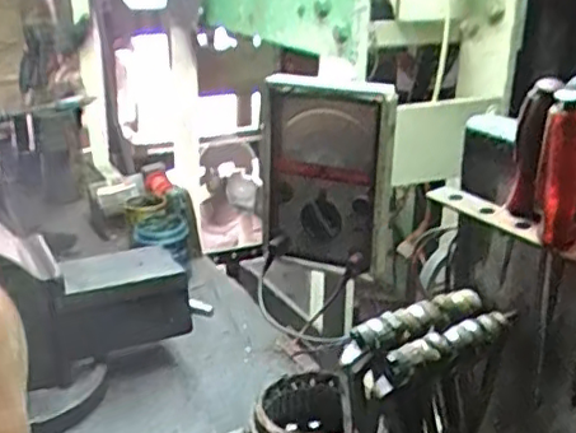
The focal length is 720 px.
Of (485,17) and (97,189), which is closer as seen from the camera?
(485,17)

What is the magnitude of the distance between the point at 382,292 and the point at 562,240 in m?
0.25

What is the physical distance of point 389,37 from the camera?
1.16 m

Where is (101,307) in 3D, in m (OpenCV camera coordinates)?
(-0.245, 0.119, 0.936)

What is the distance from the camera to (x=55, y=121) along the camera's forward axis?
1.43 metres

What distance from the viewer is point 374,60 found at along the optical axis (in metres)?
1.14

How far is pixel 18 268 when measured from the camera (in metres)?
0.83

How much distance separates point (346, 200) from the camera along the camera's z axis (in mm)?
693

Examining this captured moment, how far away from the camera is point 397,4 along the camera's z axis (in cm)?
111.7

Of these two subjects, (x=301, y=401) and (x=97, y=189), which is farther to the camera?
(x=97, y=189)

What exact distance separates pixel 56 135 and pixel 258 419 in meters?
1.03

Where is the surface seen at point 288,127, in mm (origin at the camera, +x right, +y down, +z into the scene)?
(0, -82, 665)

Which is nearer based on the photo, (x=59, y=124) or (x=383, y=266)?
(x=383, y=266)

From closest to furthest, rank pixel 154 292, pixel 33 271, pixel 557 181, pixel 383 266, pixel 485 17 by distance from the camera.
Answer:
pixel 557 181
pixel 383 266
pixel 33 271
pixel 154 292
pixel 485 17

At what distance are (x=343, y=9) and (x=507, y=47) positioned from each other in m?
0.32

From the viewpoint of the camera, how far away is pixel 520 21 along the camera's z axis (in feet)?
3.86

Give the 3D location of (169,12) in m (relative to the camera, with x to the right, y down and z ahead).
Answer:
(-0.263, -0.454, 1.590)

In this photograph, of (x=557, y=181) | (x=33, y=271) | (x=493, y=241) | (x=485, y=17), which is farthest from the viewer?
(x=485, y=17)

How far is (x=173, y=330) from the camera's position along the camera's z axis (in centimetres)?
101.6

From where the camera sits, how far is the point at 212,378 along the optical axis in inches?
39.42

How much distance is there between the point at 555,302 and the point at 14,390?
1.157 ft

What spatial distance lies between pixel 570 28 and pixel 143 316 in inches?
31.94

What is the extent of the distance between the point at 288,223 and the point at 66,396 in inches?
15.33
